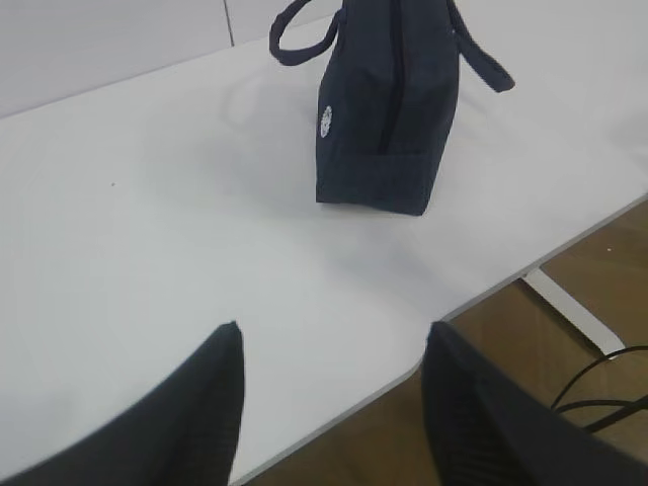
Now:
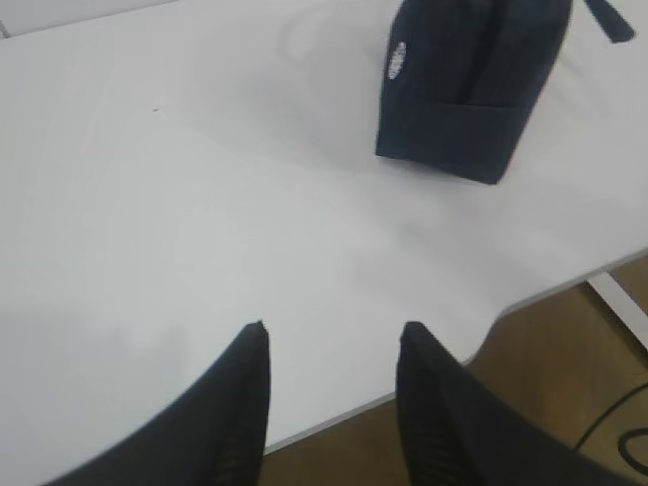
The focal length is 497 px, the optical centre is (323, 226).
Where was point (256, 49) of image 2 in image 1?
[200, 117]
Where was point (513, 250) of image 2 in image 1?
[441, 271]
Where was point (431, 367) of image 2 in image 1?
on the gripper
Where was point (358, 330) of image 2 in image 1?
[318, 358]
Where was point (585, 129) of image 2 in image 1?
[490, 160]
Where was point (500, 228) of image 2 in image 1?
[429, 253]
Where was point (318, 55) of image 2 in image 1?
[257, 117]
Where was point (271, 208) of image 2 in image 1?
[229, 259]
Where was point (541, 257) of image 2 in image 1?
[464, 274]
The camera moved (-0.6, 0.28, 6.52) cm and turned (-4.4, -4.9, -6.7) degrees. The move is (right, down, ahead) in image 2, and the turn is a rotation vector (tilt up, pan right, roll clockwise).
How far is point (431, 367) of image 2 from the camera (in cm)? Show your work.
Same point in image 1: it moves with the camera, so can't triangulate
Depth: about 9.4 cm
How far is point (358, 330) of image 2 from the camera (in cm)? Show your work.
Same point in image 1: (318, 358)
Lens distortion: small
With the camera's turn undone = (318, 358) rotated by (4.4, 4.9, 6.7) degrees = (347, 319)
Shift in x = 347 - 358 = -11 px
Pixels from centre = 347 - 323 = 24 px
Depth = (focal length * move right - pixels from centre * move ahead) / shift = (497 * (-0.6) - 24 * 6.52) / (-11) = (-298.2 - 156.48) / (-11) = -454.68 / (-11) = 41.3 cm
